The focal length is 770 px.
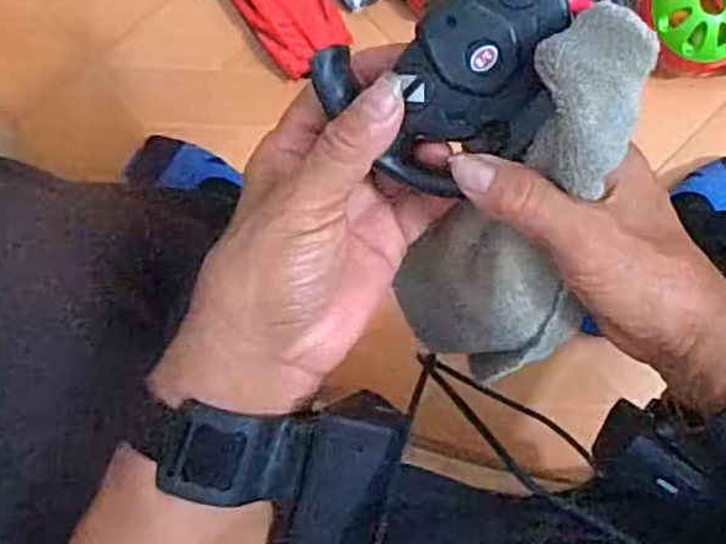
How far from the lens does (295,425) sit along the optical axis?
1.110ft

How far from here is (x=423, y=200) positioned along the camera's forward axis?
1.200 ft

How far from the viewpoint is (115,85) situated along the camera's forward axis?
2.861ft

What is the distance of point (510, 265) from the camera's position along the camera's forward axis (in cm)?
33.3

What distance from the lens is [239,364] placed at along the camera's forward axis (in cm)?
32.9

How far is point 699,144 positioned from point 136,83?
2.017 ft

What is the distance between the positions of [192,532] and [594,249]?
19.2cm

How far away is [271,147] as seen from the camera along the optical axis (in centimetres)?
35.2

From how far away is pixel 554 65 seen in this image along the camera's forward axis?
10.96 inches

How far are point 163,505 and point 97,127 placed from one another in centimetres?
62.7

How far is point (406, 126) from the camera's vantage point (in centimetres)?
32.9

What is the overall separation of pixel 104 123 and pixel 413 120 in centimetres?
62.5

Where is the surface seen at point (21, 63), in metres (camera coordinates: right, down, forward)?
(-0.343, -0.225, 0.878)

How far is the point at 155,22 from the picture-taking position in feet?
2.806

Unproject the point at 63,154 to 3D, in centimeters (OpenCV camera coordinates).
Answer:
(-29.9, -13.0, 87.9)

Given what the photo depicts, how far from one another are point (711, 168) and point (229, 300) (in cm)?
62.6

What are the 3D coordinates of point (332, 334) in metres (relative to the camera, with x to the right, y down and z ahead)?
(-0.010, 0.025, 0.347)
